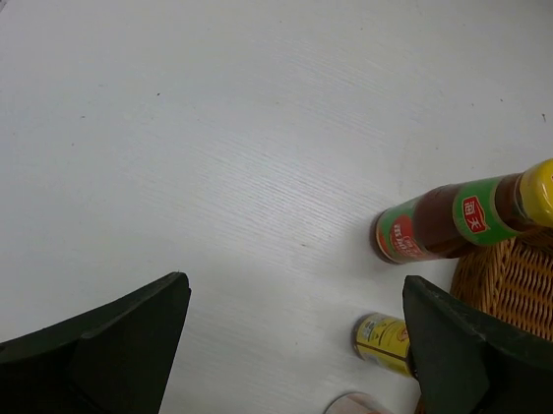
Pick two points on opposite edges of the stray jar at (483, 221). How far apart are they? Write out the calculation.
Actual size ≈ 4.0 cm
Edge pixels: (473, 181), (489, 245)
Size in pixels = √((489 - 473)² + (245 - 181)²) = 66 px
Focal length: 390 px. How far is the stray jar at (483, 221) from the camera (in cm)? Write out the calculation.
Distance from the camera = focal length × actual size / size in pixels = 390 × 4.0 / 66 = 23.6 cm
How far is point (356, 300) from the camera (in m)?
0.35
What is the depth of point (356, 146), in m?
0.37
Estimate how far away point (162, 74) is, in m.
0.34
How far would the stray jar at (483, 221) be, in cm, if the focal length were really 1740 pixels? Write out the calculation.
Distance from the camera = focal length × actual size / size in pixels = 1740 × 4.0 / 66 = 105.5 cm
